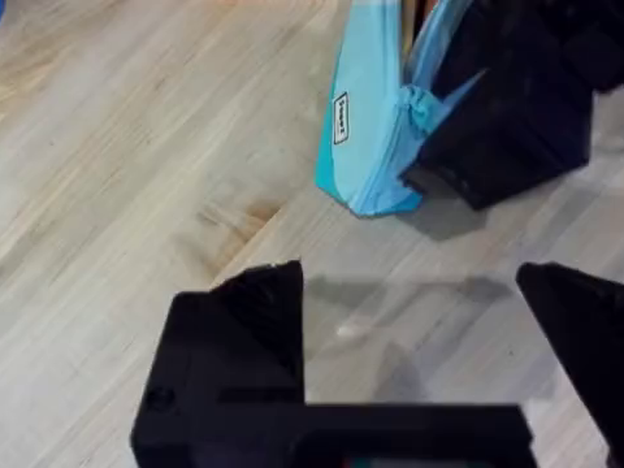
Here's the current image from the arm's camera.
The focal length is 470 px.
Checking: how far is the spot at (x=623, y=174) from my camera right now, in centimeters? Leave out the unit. 33.5
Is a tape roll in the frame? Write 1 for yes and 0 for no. 0
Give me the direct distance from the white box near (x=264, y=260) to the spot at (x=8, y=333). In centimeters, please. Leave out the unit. No white box visible
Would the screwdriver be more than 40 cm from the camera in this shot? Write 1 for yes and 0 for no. No screwdriver visible
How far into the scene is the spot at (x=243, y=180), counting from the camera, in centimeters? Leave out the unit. 36.2
